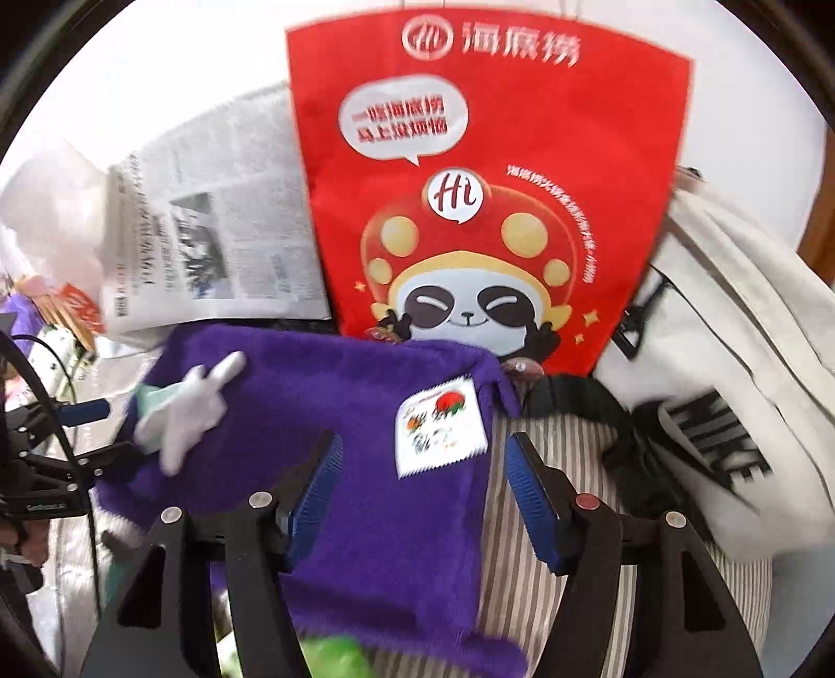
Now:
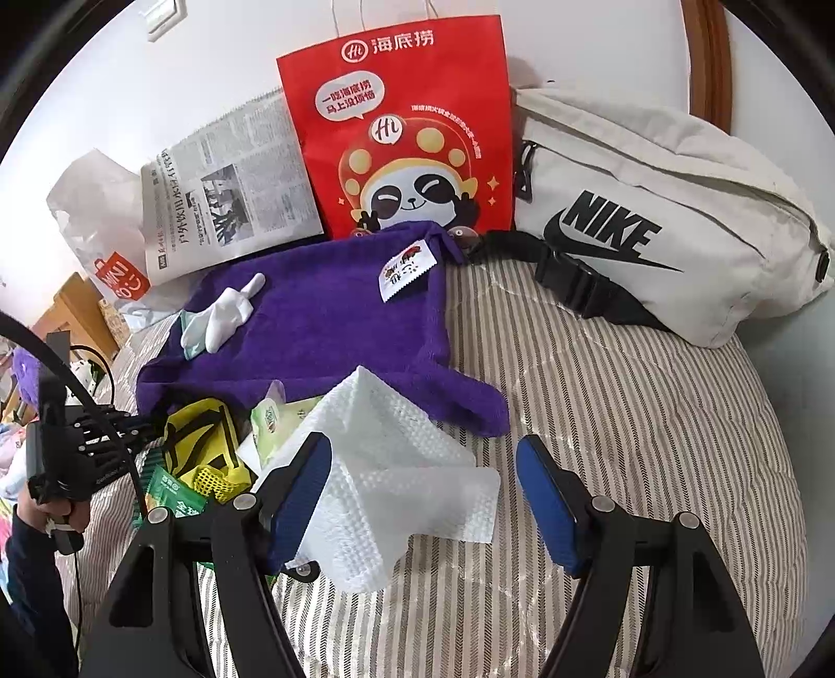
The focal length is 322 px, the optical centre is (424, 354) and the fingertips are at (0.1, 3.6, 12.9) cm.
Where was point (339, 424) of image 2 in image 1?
out of view
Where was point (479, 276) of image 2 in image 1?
[534, 443]
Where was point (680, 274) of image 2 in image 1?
[758, 517]
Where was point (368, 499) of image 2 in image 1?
out of view
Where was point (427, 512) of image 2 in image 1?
out of view
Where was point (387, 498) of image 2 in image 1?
out of view
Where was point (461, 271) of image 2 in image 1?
[512, 429]
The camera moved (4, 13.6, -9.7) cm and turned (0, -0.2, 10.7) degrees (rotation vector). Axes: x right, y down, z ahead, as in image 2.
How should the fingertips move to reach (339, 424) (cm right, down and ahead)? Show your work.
Same point in image 1: out of view, so can't triangulate
Estimated depth ~ 14.7 cm
Right of the camera ~ -4.0 cm
Down from the camera ~ 3.3 cm
Offset = (right, down, depth) - fingertips = (-4.0, 3.3, 14.7) - (0.1, 3.6, 12.9) = (-4.1, -0.3, 1.8) cm
Between the fingers? no
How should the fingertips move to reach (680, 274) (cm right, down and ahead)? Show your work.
Same point in image 1: (758, 517)
Lens distortion: too large to triangulate
Estimated depth ~ 20.0 cm
Right of the camera ~ 21.5 cm
Down from the camera ~ -6.7 cm
Offset = (right, down, depth) - fingertips = (21.5, -6.7, 20.0) - (0.1, 3.6, 12.9) = (21.4, -10.3, 7.1) cm
Between the fingers? no
